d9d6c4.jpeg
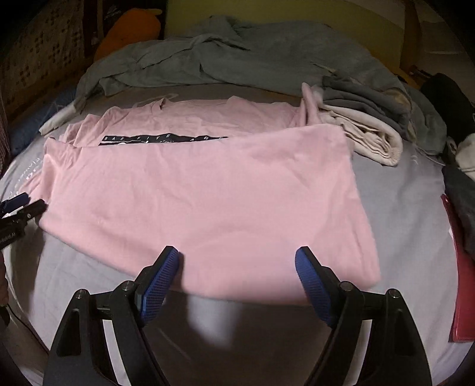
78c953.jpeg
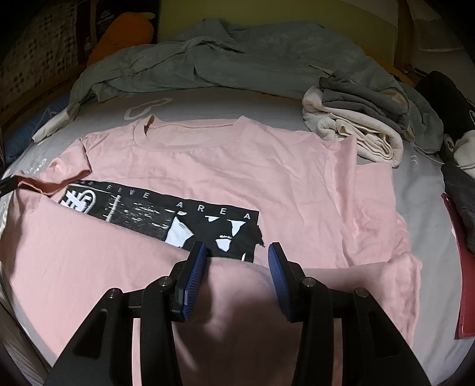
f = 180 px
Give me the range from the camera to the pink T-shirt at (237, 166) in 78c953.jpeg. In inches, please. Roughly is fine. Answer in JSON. {"result_in": 7}
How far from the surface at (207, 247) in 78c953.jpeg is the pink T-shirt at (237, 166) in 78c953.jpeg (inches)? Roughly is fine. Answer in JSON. {"result_in": 3}
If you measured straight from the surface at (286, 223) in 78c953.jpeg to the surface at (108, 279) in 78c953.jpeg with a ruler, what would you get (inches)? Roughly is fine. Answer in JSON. {"result_in": 6}
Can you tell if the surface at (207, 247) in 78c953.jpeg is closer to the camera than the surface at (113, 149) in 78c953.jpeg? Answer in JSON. {"result": true}
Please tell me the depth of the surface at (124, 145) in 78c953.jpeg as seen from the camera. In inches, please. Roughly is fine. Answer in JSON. {"result_in": 9}
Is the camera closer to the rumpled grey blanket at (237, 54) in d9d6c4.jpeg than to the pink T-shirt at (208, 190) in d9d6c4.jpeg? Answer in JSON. {"result": false}
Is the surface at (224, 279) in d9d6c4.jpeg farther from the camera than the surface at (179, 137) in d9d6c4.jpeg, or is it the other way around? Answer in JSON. {"result": "surface at (179, 137) in d9d6c4.jpeg"}
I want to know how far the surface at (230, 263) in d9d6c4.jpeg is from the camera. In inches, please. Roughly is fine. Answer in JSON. {"result_in": 5}
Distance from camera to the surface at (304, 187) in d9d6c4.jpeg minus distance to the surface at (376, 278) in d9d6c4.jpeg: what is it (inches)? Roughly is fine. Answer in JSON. {"result_in": 2}
